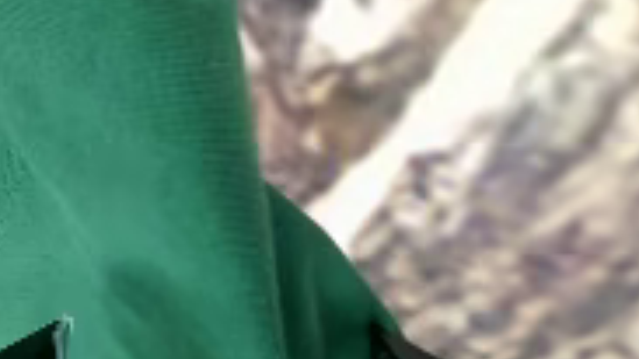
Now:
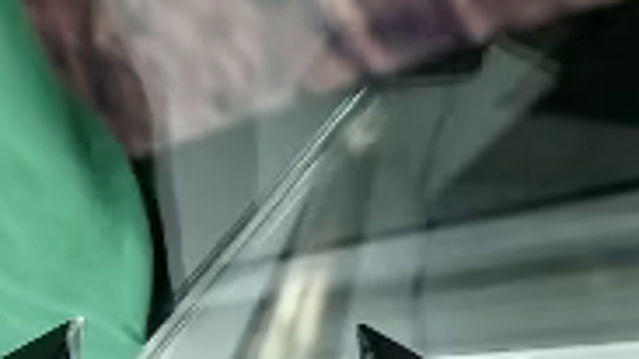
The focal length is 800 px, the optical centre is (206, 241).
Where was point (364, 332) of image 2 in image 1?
on the gripper
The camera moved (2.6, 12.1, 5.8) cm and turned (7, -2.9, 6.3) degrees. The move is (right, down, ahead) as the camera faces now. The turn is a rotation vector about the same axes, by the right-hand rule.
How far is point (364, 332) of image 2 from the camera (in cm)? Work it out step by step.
Match in image 1: it moves with the camera, so can't triangulate
Depth ≈ 16.4 cm
